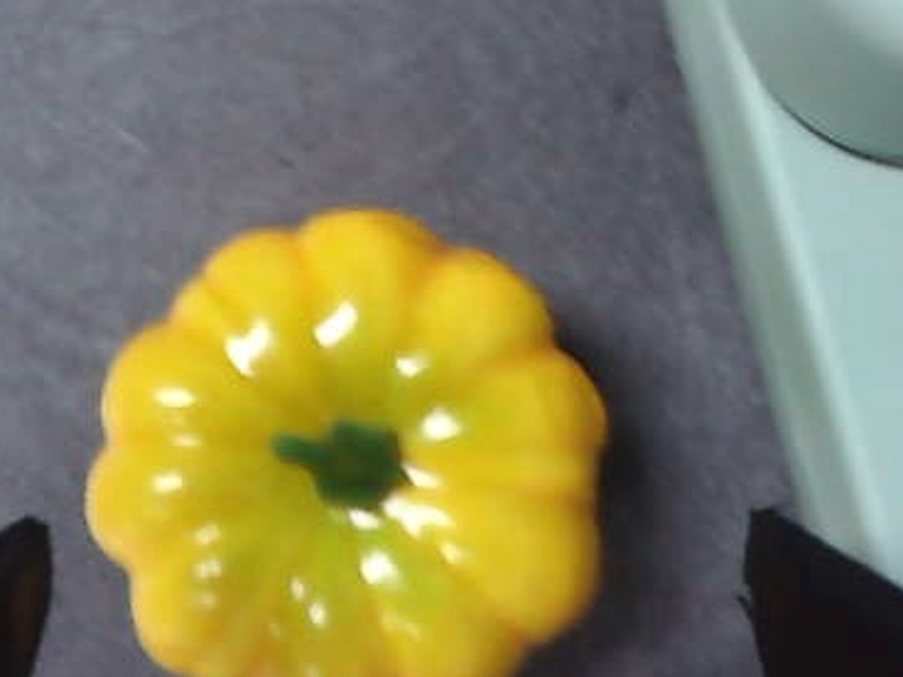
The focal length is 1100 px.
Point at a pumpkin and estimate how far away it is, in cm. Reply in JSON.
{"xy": [347, 474], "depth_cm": 15.6}
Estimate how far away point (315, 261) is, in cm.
16.5
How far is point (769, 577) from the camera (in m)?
0.114
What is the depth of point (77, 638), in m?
0.202
